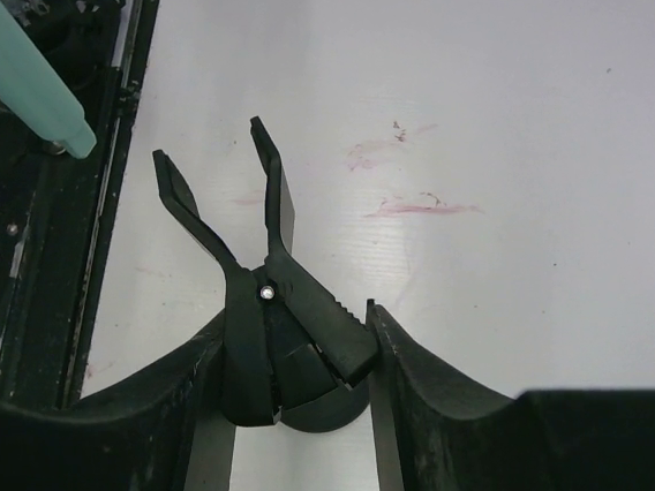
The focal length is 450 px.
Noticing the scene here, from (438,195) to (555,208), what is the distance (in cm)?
11.2

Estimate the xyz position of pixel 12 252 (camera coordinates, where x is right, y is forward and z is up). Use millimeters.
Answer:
(-312, 442, -7)

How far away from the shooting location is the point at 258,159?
0.464 metres

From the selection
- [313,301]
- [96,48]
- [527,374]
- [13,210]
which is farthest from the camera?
[96,48]

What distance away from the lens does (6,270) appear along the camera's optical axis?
0.437 metres

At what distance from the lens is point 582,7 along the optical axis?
50.5 cm

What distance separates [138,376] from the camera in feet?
0.286

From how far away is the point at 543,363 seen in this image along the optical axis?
0.394 m

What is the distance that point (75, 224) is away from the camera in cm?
45.2

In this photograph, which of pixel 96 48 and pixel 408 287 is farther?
pixel 96 48

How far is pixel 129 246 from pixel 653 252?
499mm

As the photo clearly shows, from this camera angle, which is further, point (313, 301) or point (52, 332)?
point (52, 332)

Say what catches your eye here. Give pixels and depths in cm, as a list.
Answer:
- clip [270,310]: 12.6 cm

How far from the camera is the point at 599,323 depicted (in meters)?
0.402

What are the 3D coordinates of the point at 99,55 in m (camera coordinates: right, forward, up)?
(-0.251, 0.497, 0.209)

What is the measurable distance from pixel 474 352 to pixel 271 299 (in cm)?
31.8

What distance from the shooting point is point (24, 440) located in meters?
0.033

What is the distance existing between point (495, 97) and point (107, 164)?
0.413 meters
